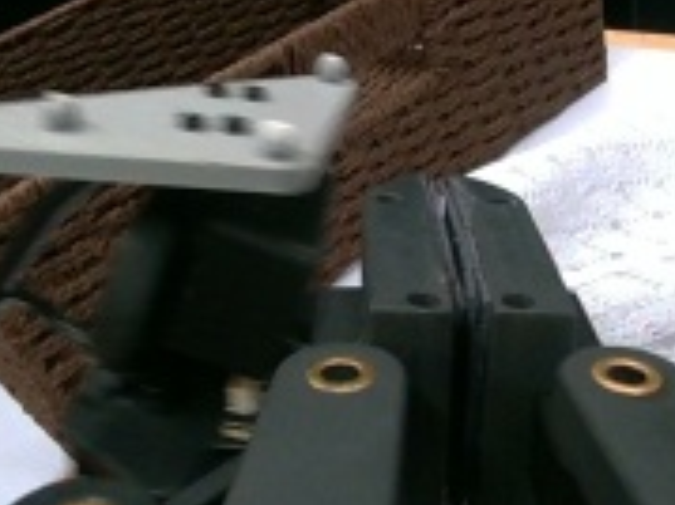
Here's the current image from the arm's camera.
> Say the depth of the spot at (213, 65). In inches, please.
Around 23.7 inches.
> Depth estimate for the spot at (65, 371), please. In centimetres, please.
Around 32.2 centimetres.
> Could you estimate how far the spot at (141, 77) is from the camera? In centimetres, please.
Around 57.0 centimetres.
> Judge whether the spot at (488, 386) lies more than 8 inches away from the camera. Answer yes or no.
No.
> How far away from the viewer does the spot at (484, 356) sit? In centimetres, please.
Around 8.0 centimetres.
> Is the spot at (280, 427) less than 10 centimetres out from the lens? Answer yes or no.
Yes.
